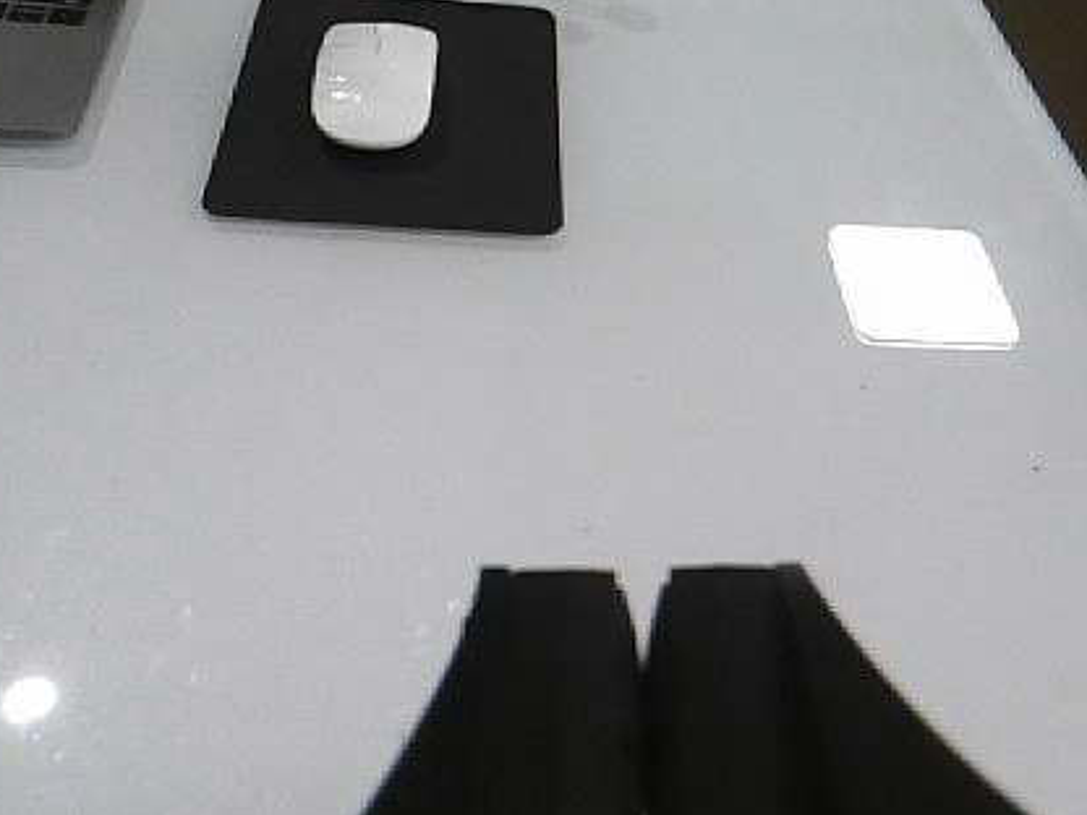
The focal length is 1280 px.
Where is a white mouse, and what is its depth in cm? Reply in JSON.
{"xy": [377, 66], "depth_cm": 64.3}
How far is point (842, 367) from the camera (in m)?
0.562
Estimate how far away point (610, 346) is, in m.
0.554
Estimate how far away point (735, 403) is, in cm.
53.8
